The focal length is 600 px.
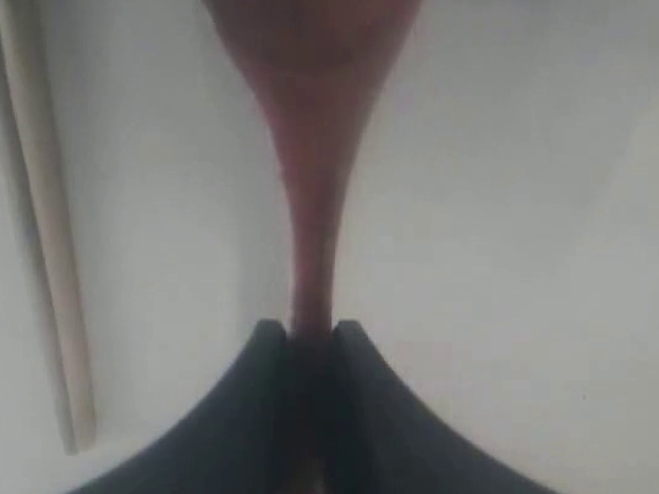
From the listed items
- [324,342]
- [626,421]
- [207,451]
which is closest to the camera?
[207,451]

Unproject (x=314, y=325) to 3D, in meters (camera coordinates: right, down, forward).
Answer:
(-0.003, 0.015, 0.113)

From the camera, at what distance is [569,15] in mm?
121

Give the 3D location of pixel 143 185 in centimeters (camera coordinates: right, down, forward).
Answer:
(-5.0, -1.7, 15.9)

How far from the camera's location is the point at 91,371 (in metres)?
0.227

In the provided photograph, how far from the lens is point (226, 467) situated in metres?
0.067

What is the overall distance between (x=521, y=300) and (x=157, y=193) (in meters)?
0.111

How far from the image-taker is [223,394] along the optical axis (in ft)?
0.285

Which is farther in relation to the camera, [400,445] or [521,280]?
[521,280]

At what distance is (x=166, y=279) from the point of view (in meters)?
0.187

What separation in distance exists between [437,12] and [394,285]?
0.085 meters

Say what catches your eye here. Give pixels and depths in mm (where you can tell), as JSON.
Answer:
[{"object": "chopsticks", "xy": [38, 207], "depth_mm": 167}, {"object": "reddish-brown wooden spoon", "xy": [313, 184]}]

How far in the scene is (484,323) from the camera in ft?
0.633

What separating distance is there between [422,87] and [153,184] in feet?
0.245

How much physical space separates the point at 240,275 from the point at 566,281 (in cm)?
9.6

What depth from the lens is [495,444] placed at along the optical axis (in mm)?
251

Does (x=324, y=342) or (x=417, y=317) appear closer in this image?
(x=324, y=342)

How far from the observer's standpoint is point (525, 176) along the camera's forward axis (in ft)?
0.496
